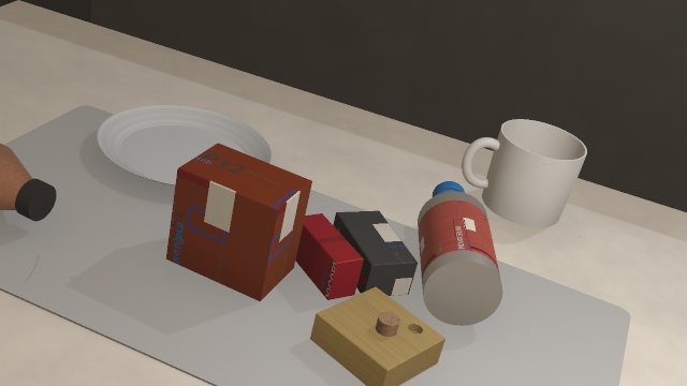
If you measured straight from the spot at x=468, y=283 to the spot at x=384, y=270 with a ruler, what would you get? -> 0.066 metres.
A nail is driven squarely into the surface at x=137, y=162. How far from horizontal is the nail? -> 89 deg.
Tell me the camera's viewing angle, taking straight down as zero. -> 61 deg.
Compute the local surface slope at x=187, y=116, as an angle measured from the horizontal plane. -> 30 deg.
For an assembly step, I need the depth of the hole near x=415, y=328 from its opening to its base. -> 0.006 metres.
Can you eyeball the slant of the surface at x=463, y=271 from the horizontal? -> 90 deg.
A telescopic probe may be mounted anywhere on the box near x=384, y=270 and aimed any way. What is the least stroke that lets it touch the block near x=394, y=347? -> 0.015 metres.
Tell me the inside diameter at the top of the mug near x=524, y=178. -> 0.082 metres.
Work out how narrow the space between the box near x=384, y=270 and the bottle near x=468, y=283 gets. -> 0.004 metres.
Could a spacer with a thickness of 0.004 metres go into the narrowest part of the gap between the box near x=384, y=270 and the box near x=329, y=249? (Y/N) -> Y.
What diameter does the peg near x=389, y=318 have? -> 0.016 metres.
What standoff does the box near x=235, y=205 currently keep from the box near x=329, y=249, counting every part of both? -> 0.006 metres.
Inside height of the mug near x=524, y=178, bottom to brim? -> 0.071 metres.
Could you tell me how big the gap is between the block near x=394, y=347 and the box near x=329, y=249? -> 0.020 metres.
